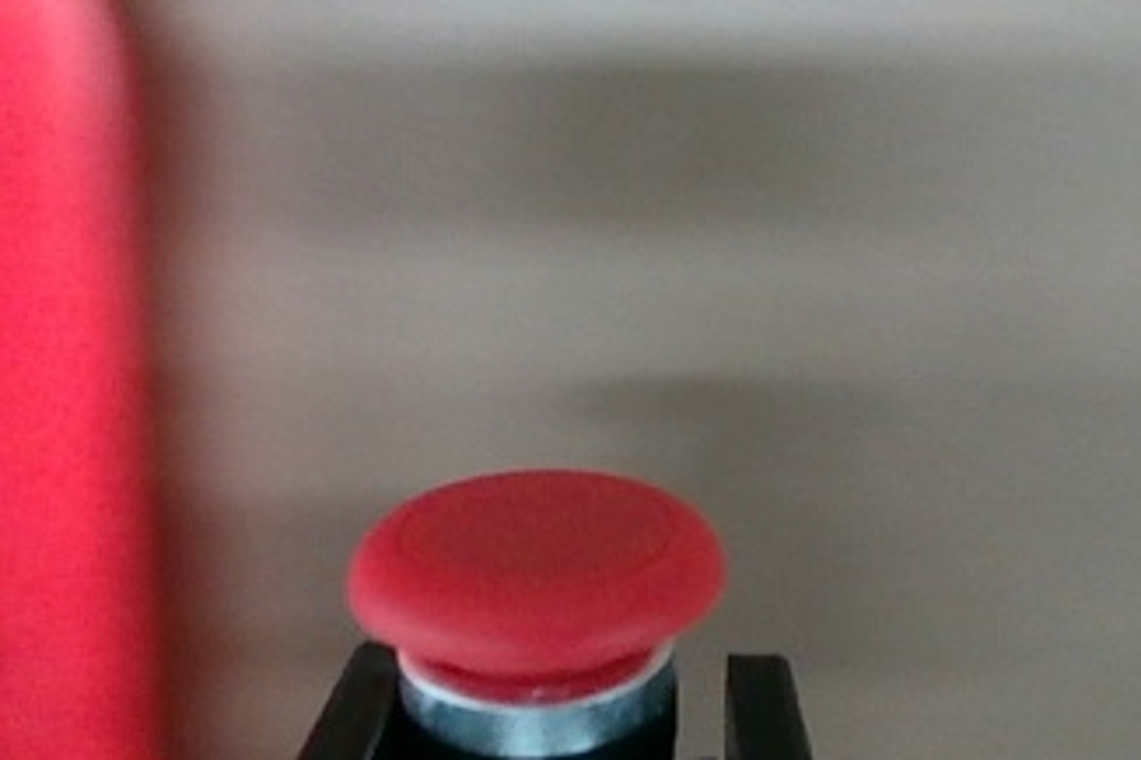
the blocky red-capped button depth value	5.5 inches.
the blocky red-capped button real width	1.5 inches.
